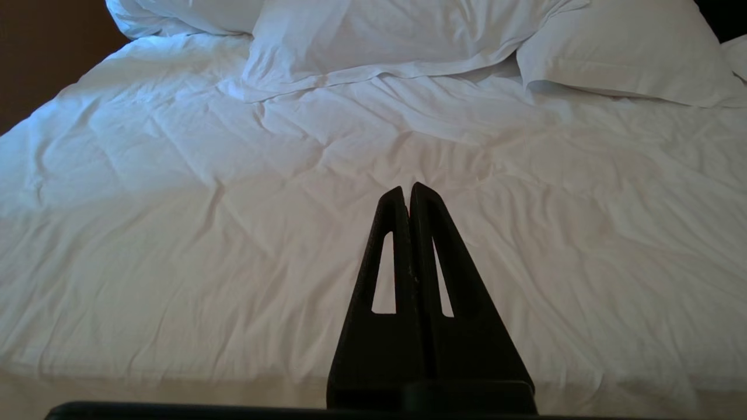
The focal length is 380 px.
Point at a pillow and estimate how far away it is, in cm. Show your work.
Location: (631, 47)
Opposite edges: (533, 36), (723, 56)
Apparent span = sqrt((723 - 533)**2 + (56 - 36)**2) = 191 px
True span ~ 38.3 cm
Depth = focal length * true span / apparent span = 380 * 38.3 / 191 = 76.2 cm
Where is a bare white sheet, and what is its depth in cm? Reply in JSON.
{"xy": [188, 196], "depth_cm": 59.3}
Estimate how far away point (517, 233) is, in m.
0.518
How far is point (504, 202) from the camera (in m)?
0.565
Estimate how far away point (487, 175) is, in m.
0.616
